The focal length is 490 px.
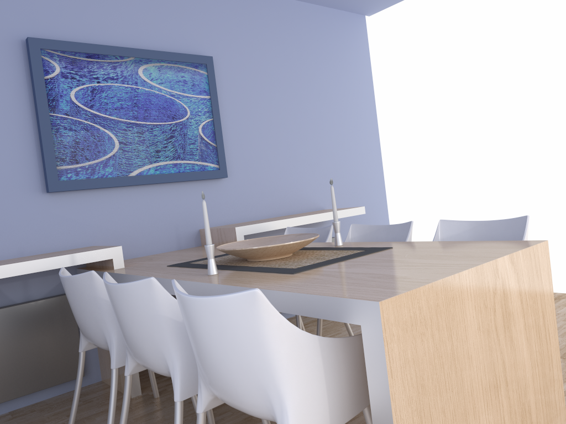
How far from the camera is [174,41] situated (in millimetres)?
3512

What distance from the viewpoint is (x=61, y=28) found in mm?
3013

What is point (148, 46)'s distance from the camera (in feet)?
11.1

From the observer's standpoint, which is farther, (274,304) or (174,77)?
(174,77)

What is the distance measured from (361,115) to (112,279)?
3.38 metres

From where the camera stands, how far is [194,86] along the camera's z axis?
351 cm

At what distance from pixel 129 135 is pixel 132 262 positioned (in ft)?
2.76

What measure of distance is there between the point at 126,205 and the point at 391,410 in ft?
8.02

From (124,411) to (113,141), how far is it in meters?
1.76

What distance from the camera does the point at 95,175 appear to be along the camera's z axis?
9.93 ft

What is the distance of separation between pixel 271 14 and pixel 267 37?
0.71 ft

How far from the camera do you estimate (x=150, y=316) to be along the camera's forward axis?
1651mm

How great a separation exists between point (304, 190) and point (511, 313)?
2726mm

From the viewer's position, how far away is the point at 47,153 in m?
2.86

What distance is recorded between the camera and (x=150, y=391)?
2765 mm

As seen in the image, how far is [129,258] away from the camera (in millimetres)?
3210

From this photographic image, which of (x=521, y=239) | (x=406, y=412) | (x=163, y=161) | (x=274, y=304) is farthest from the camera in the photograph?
(x=163, y=161)

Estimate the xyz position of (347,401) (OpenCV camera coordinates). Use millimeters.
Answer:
(177, 516, 1336)

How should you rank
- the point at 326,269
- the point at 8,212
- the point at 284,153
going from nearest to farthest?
1. the point at 326,269
2. the point at 8,212
3. the point at 284,153

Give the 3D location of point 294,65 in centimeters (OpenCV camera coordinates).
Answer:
(10, -127, 425)

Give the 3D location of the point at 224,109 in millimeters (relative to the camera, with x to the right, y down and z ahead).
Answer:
(-450, -784, 3749)

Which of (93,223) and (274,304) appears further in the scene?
(93,223)
